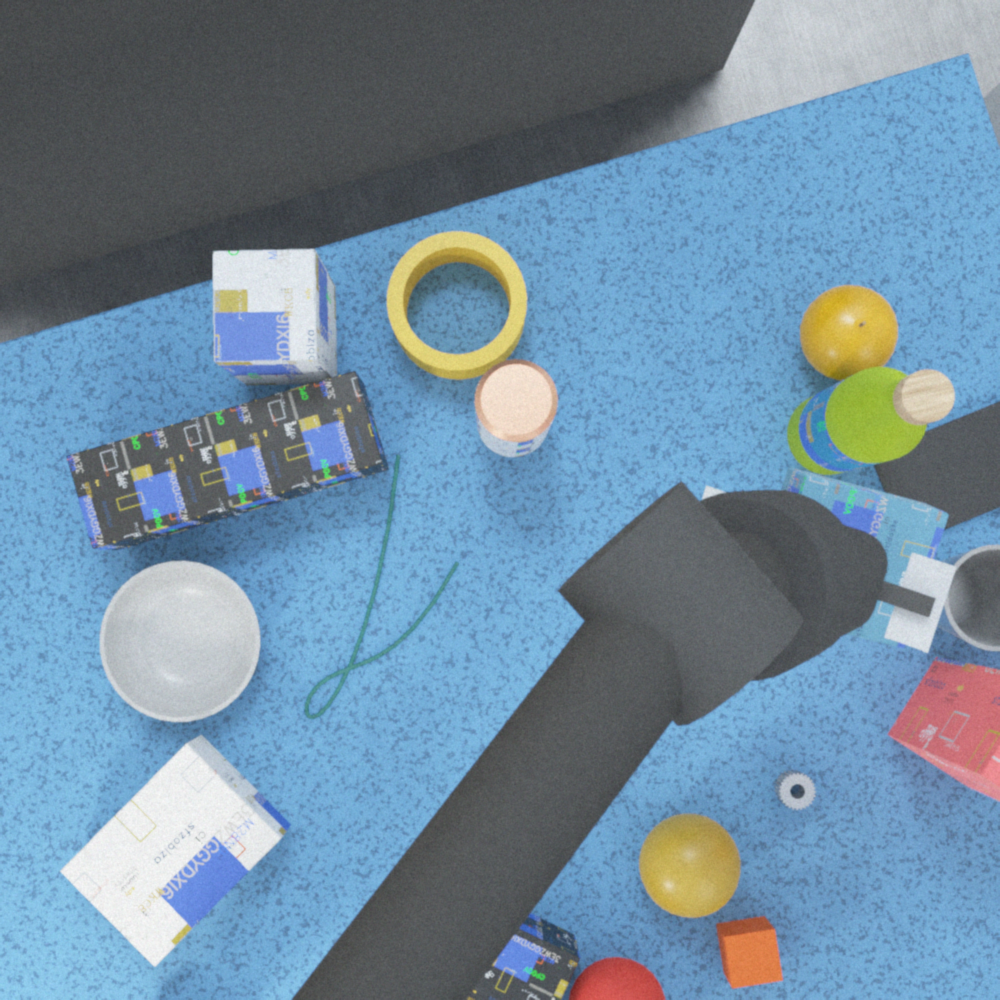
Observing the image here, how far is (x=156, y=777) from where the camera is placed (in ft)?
3.078

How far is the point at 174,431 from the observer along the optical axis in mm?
931

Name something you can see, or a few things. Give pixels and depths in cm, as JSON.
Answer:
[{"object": "box", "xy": [176, 849], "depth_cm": 93.6}]

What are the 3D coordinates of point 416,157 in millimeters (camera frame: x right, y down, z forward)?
(-104, -426, 1700)

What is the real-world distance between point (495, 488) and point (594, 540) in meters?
0.082

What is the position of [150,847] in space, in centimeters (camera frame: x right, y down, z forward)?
(-23.9, 23.8, 93.6)

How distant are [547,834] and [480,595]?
0.588 meters

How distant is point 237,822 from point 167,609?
163 mm

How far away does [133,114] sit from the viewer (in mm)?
1306

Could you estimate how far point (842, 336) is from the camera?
0.945 metres

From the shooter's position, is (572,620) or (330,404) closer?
(330,404)

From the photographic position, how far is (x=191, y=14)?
3.734ft

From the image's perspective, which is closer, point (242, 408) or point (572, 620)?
point (242, 408)

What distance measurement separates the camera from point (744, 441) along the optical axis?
3.290ft

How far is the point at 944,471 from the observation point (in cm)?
99.4

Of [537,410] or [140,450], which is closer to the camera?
[537,410]

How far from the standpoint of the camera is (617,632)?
0.426 meters

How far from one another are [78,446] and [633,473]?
1.334 ft
